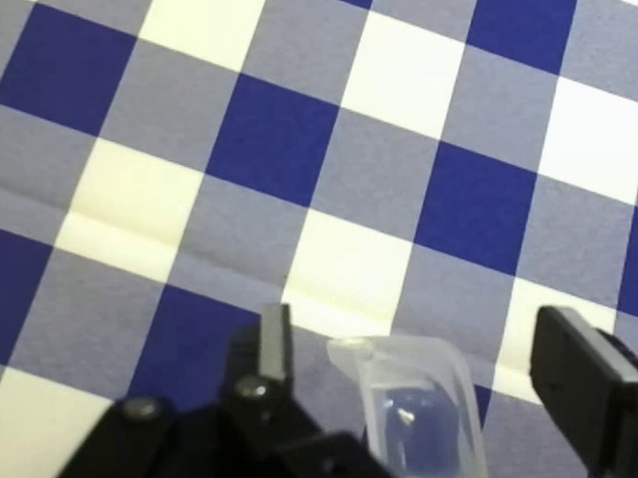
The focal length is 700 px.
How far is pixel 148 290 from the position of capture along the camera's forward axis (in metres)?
0.242

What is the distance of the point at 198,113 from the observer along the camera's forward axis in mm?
263

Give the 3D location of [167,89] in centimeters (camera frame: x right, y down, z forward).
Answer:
(-5.8, -5.7, 26.4)

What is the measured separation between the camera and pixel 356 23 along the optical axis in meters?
0.284

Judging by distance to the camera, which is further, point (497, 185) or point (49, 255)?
point (497, 185)

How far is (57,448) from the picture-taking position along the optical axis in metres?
0.223

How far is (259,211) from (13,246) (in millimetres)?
88

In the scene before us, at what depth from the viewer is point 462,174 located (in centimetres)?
27.3

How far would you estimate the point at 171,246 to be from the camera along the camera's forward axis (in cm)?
24.8

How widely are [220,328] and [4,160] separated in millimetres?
99

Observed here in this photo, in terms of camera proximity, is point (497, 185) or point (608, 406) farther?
point (497, 185)

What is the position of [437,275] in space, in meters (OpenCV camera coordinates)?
(0.043, 0.014, 0.260)

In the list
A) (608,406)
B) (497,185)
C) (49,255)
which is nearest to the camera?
(608,406)

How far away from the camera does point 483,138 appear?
0.913 feet

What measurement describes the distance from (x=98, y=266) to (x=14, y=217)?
3.4 centimetres

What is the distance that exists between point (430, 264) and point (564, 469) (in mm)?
86

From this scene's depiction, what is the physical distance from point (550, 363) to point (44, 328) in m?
0.163

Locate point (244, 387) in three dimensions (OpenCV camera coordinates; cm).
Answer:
(-1.3, 2.6, 12.2)

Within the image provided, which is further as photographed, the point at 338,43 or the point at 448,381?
the point at 338,43

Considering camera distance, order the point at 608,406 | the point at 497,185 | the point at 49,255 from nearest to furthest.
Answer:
the point at 608,406
the point at 49,255
the point at 497,185

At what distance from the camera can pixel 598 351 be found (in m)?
0.142

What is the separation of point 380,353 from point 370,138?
0.083 m

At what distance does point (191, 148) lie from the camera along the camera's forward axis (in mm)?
259
